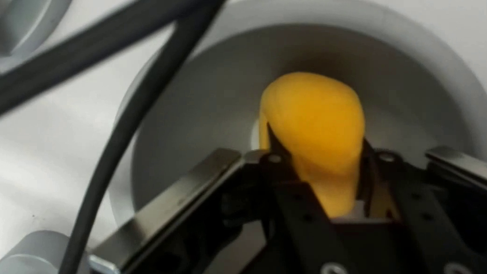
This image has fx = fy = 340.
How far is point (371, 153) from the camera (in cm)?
13.3
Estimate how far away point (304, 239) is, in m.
0.08
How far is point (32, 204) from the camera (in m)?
0.16
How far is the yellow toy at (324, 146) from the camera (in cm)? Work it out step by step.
Physical size: about 4.1 cm
Edges: (259, 137), (361, 151)
Apparent size = sqrt((361 - 259)^2 + (151 - 137)^2) = 103 px
Distance from the camera = focal length * physical size / apparent size = 340 * 4.1 / 103 = 13.5 cm
